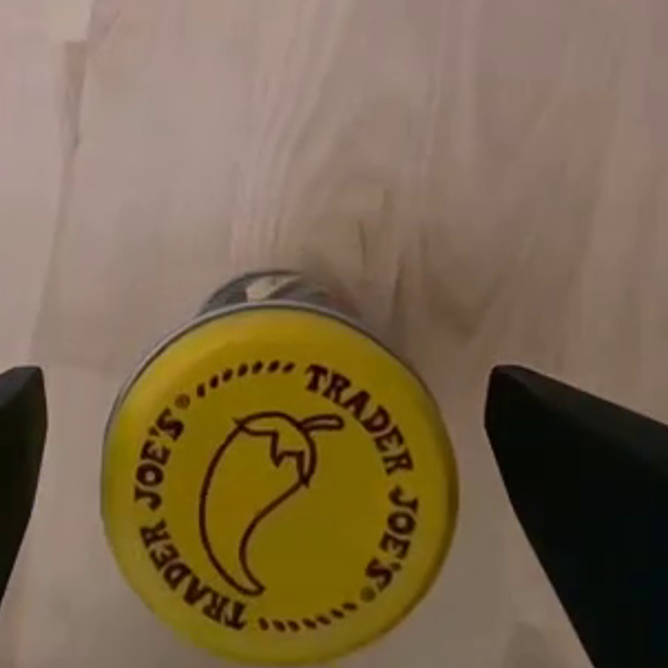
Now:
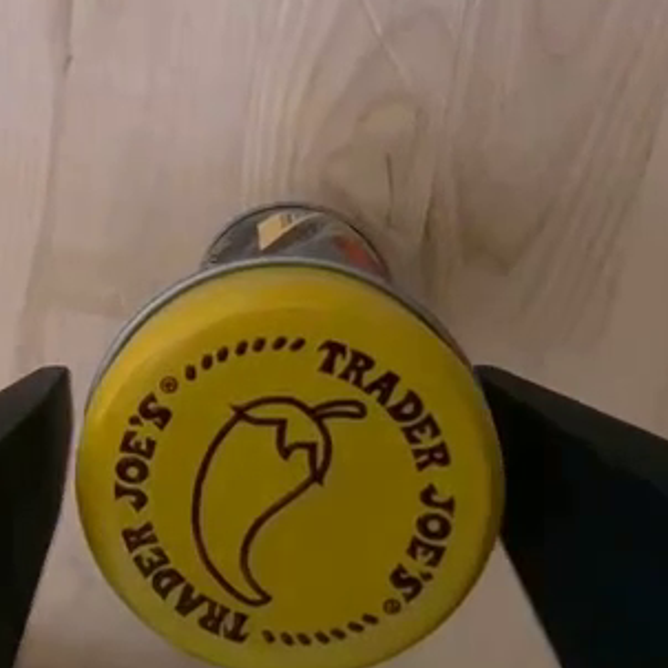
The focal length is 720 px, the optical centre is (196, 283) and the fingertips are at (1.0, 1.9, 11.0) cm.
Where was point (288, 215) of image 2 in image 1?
[272, 279]
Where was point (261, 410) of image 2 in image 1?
[258, 423]
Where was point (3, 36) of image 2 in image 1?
[19, 118]
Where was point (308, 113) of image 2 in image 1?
[289, 191]
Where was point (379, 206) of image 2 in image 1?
[353, 273]
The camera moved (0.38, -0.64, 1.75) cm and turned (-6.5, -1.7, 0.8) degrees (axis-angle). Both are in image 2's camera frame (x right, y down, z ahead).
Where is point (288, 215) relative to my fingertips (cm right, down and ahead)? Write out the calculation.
Match in image 1: (272, 279)
Lens distortion: small
With the camera's turn undone = (272, 279) rotated by (6.5, 1.7, -0.8) degrees = (294, 196)
Parallax in y = 196 - 215 = -19 px
Pixels from centre = 196 - 283 = -87 px
Depth = (focal length · move down - pixels from centre · move ahead) / parallax = (720 · (-0.64) - (-87) · 1.75) / (-19) = (-460.8 - (-152.25)) / (-19) = -308.55 / (-19) = 16.2 cm
Right of the camera = (x - centre x) · depth / focal length = (288 - 196) · 16.2 / 720 = 2.1 cm
Down from the camera = (y - centre y) · depth / focal length = (215 - 283) · 16.2 / 720 = -1.5 cm
From the fingertips = (right, down, depth) - fingertips = (2.1, -1.5, 16.2) - (1.0, 1.9, 11.0) = (1.1, -3.4, 5.2) cm
Would closing now pinch that exact spot? no
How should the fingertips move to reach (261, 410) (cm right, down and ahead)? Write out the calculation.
Match in image 1: (258, 423)
Lens distortion: small
With the camera's turn undone = (258, 423) rotated by (6.5, 1.7, -0.8) degrees = (280, 339)
Parallax in y = 339 - 410 = -71 px
Pixels from centre = 339 - 283 = 56 px
Depth = (focal length · move down - pixels from centre · move ahead) / parallax = (720 · (-0.64) - 56 · 1.75) / (-71) = (-460.8 - 98) / (-71) = -558.8 / (-71) = 7.9 cm
Right of the camera = (x - centre x) · depth / focal length = (261 - 196) · 7.9 / 720 = 0.7 cm
Down from the camera = (y - centre y) · depth / focal length = (410 - 283) · 7.9 / 720 = 1.4 cm
From the fingertips = (right, down, depth) - fingertips = (0.7, 1.4, 7.9) - (1.0, 1.9, 11.0) = (-0.3, -0.5, -3.1) cm
Would closing now pinch that exact spot? maybe
